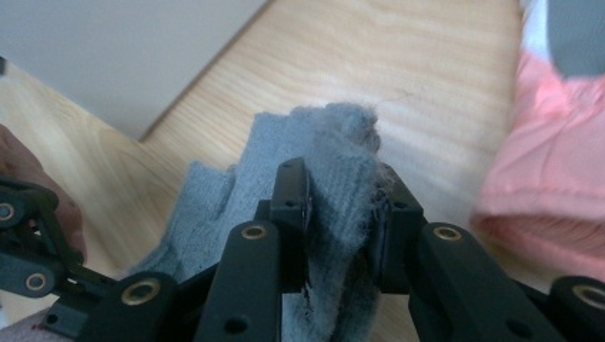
From where this photo was taken, how far away is the spot at [463, 178]? (Unit: meters) Number only. 0.147
What's the depth of the pink glove near [550, 178] in this frame? (Unit: meters) Number only. 0.097
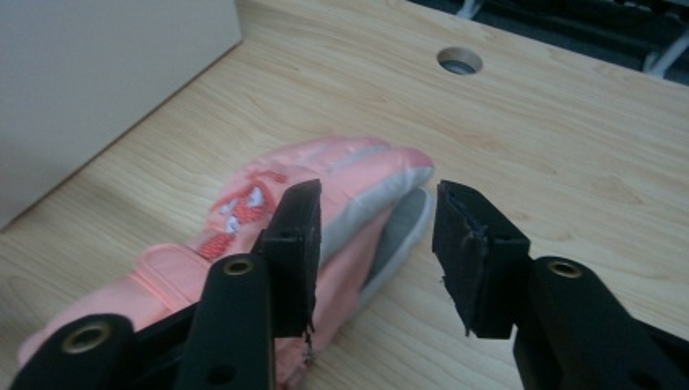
From where this photo was taken, how far away is the spot at [242, 272]? (Unit: meters) Number only. 0.069
What's the depth of the spot at [213, 145] in this frame? (Unit: meters) Number only. 0.302
